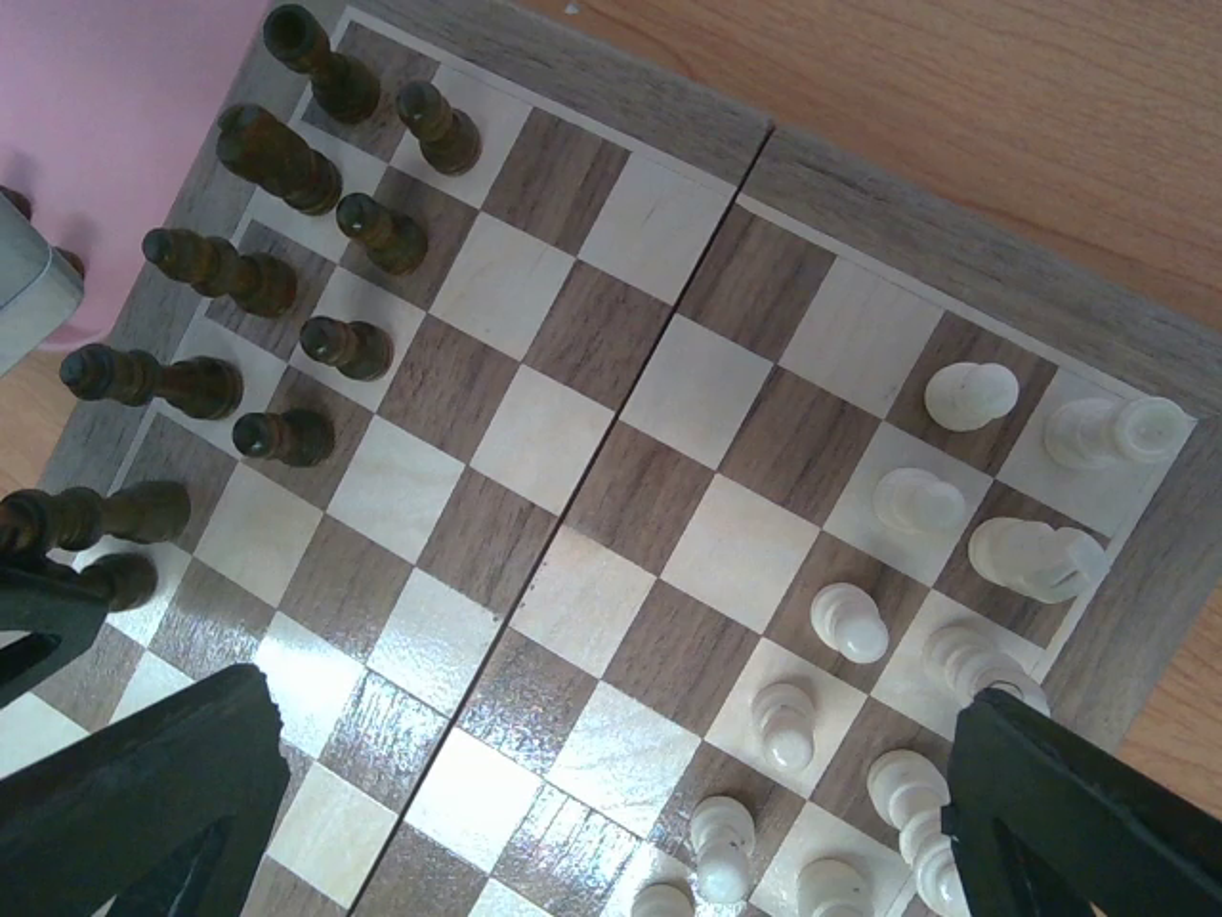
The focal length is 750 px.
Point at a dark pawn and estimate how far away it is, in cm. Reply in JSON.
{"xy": [447, 134], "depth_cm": 18.5}
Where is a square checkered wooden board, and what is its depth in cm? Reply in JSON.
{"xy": [516, 616], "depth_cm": 19.6}
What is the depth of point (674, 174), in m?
0.19
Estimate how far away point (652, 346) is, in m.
0.19
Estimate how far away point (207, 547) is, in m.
0.21
